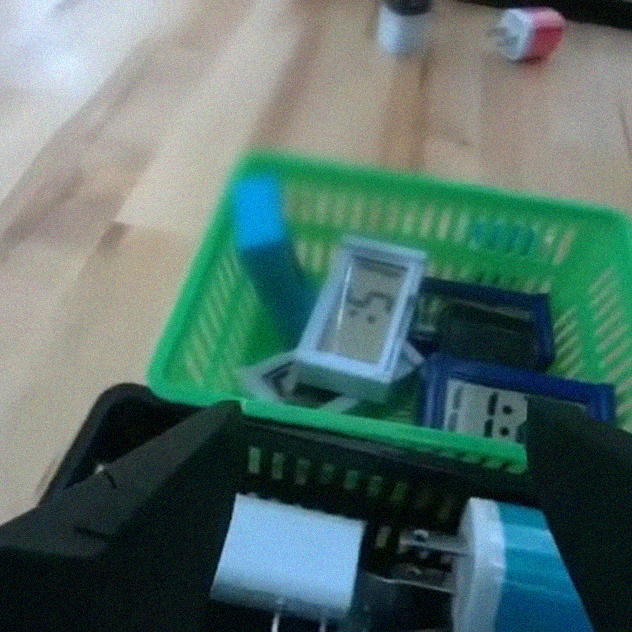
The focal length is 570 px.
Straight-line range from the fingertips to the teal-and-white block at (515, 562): 4.9cm.
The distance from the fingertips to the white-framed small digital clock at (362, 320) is 9.7cm.
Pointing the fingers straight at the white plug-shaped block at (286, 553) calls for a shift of 2.3cm left and 5.0cm down.
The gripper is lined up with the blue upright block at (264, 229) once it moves 3.3cm left and 2.0cm up.
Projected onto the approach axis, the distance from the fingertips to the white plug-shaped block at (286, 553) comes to 2.0cm.
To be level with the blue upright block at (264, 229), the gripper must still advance 8.7cm.
